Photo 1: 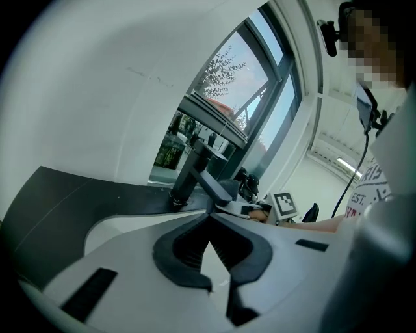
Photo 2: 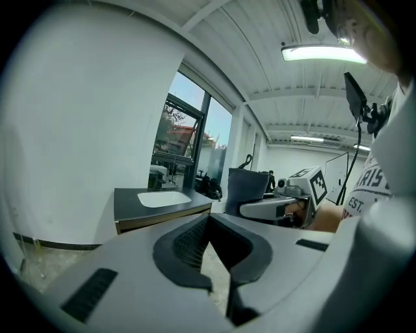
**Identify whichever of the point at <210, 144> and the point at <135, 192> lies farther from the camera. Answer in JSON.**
{"result": "point at <210, 144>"}

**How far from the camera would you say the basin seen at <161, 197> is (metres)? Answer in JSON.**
{"result_m": 0.837}

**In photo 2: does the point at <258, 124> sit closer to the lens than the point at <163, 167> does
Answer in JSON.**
{"result": false}

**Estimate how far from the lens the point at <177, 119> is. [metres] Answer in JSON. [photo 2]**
{"result_m": 1.398}

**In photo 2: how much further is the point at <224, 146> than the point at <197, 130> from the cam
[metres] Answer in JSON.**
{"result_m": 0.705}

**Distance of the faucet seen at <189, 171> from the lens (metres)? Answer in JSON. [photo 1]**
{"result_m": 0.238}

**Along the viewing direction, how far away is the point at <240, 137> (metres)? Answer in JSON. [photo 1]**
{"result_m": 0.836}

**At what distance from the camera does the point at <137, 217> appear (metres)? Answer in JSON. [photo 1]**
{"result_m": 0.176}

